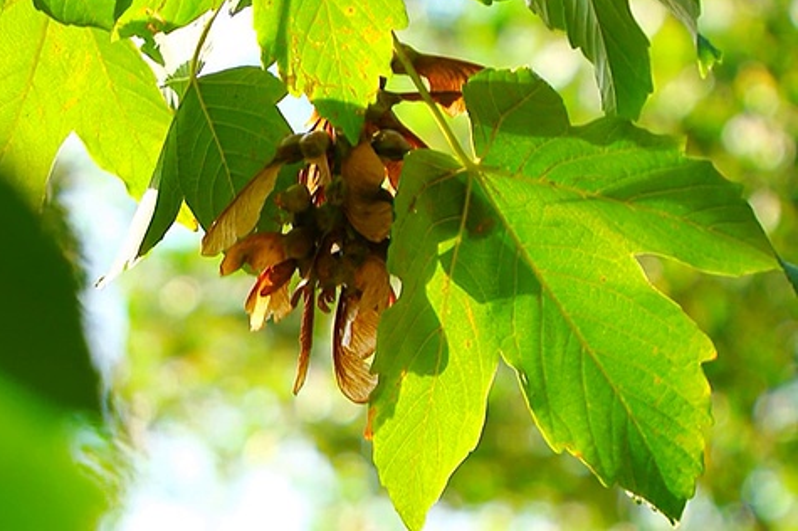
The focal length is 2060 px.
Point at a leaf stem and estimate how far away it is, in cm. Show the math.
Location: (432, 105)
Edge pixels: (392, 34), (469, 167)
Apparent size = √((469 − 392)² + (167 − 34)²) = 154 px
Actual size ≈ 4.2 cm
Distance from the camera = focal length × actual size / apparent size = 2060 × 4.2 / 154 = 56.2 cm
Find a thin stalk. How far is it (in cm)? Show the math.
Location: (202, 44)
Edge pixels: (190, 86), (220, 2)
Apparent size = √((220 − 190)² + (86 − 2)²) = 89 px
Actual size ≈ 2.5 cm
Distance from the camera = focal length × actual size / apparent size = 2060 × 2.5 / 89 = 57.9 cm
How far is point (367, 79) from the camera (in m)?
0.51
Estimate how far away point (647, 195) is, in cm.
54.7
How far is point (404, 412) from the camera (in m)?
0.54
